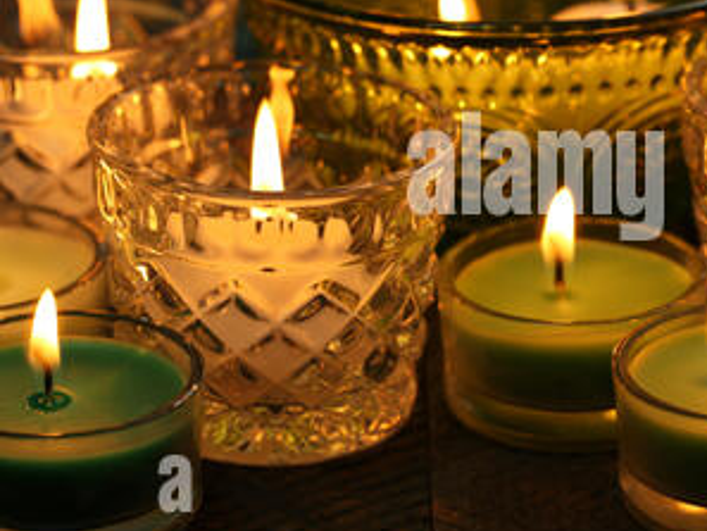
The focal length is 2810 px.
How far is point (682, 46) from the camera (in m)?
0.452
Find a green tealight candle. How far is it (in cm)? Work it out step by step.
Location: (548, 329)
Opposite edges: (453, 408), (667, 236)
Size in the image = √((667 − 453)² + (408 − 236)²) = 275 px
True size ≈ 4.3 cm
Depth = focal length × true size / size in the image = 2810 × 4.3 / 275 = 43.9 cm
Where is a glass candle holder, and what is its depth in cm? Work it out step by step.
Location: (277, 253)
Opposite edges: (205, 72), (348, 453)
Size in the image = √((348 − 205)² + (453 − 72)²) = 407 px
True size ≈ 6.2 cm
Depth = focal length × true size / size in the image = 2810 × 6.2 / 407 = 42.8 cm
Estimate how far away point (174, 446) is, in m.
0.406
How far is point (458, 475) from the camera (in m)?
0.429
